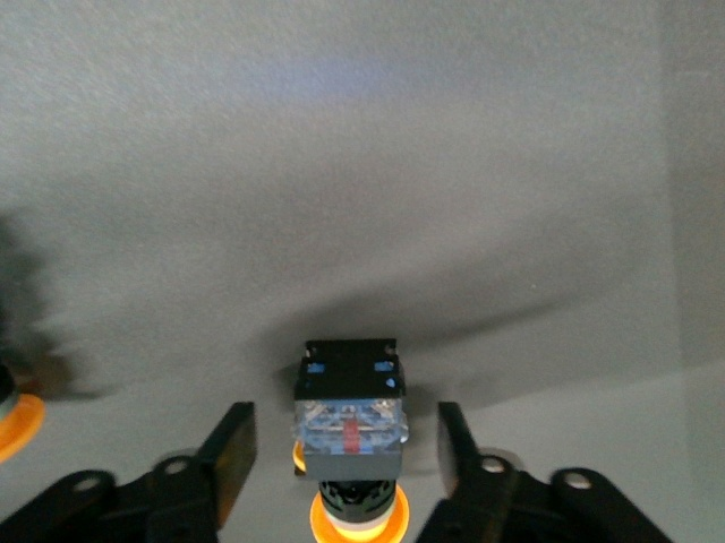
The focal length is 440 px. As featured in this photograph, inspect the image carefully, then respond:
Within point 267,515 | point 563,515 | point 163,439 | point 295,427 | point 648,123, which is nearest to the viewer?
point 563,515

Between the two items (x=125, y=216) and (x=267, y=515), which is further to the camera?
(x=267, y=515)

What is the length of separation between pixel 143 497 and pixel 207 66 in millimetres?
110

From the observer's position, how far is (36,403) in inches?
6.20

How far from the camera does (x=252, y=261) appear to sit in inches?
5.53

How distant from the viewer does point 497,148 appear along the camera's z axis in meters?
0.123

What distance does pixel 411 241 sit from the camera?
0.451 feet

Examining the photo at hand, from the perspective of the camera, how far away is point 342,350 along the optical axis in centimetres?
15.3

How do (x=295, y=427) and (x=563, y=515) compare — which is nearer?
(x=563, y=515)

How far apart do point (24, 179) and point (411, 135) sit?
0.113m

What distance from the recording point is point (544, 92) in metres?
0.116

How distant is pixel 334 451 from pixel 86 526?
0.069 m

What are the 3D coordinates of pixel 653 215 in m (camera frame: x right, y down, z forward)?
(0.088, -0.018, 0.133)

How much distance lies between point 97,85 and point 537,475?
0.219 metres

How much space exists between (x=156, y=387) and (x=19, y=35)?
119mm

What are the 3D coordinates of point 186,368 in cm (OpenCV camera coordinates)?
(-6.7, 3.5, 16.2)

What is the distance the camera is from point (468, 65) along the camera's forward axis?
112 mm

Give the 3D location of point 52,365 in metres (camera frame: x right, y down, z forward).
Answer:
(-0.116, 0.035, 0.161)

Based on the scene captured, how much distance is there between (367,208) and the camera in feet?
0.432

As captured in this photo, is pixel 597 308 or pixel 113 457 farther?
pixel 113 457

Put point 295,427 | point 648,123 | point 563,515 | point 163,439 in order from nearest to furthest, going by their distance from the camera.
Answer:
point 563,515 < point 648,123 < point 295,427 < point 163,439

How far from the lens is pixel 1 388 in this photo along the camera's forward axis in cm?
14.4

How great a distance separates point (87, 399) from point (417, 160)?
0.155 m
